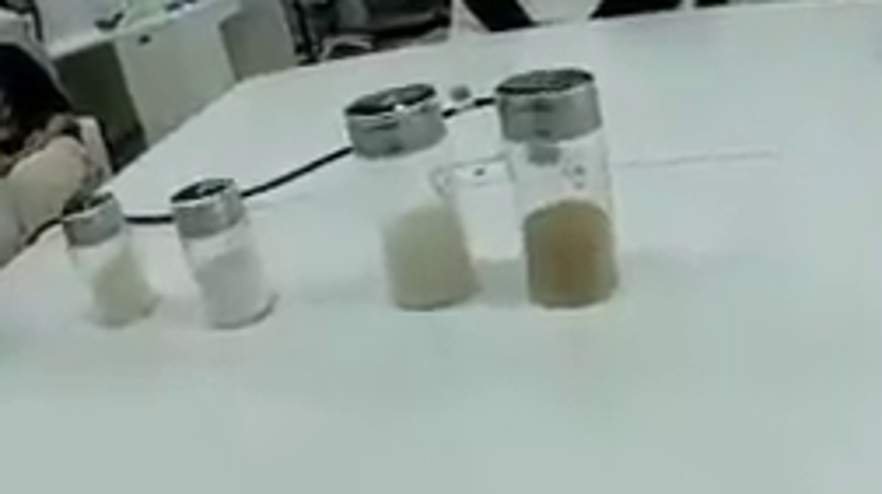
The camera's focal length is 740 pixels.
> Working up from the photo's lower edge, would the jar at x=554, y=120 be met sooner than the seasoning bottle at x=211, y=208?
no
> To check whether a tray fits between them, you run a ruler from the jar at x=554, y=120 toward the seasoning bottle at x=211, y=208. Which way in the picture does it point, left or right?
left
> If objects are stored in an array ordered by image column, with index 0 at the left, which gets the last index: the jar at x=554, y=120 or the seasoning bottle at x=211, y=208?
the jar
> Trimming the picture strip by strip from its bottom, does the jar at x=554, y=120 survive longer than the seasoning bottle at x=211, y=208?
yes
